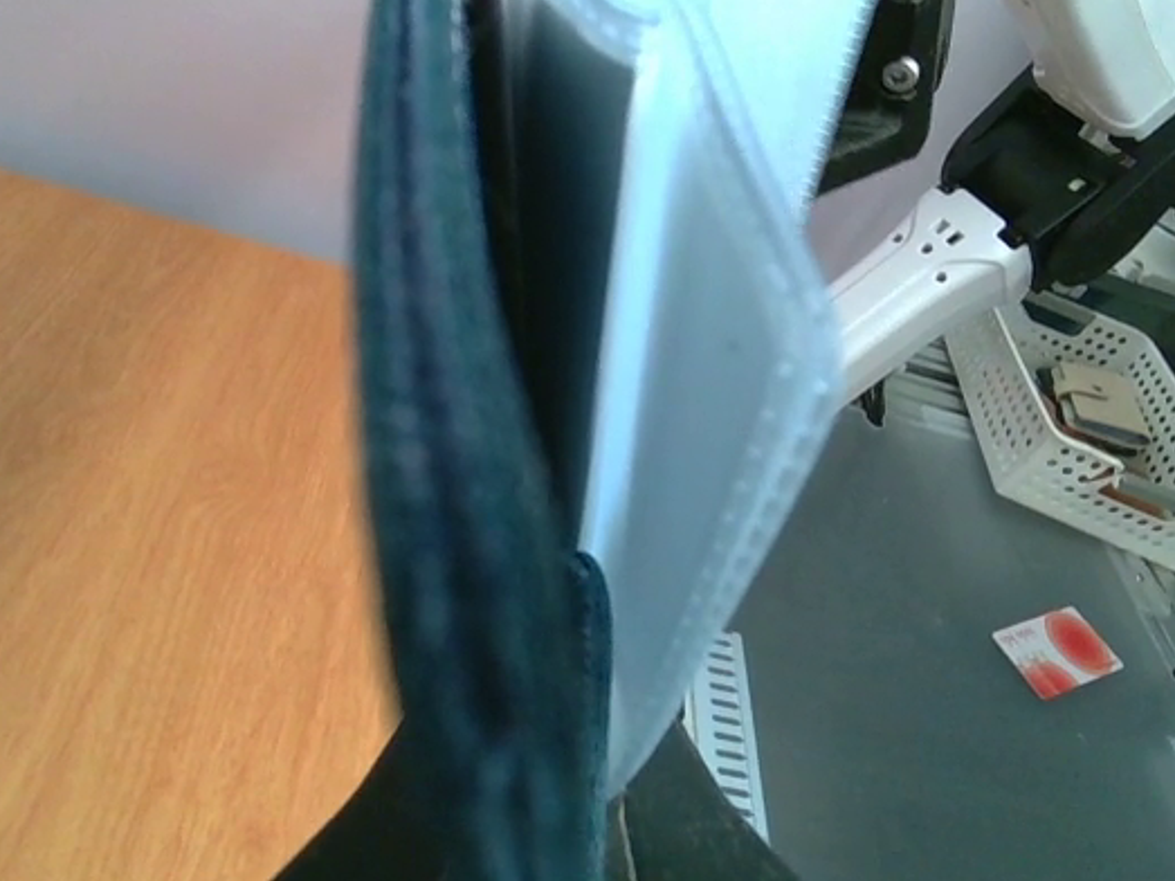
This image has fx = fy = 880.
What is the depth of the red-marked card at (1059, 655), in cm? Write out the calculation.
True size ≈ 5.6 cm
Edge pixels: (1042, 616), (1074, 688)
Size in the image = √((1074 − 1042)² + (688 − 616)²) = 79 px
Distance from the camera = focal length × true size / size in the image = 880 × 5.6 / 79 = 62.4 cm
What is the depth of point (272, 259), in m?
0.739
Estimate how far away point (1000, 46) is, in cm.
67.4
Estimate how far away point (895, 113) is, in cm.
18.9
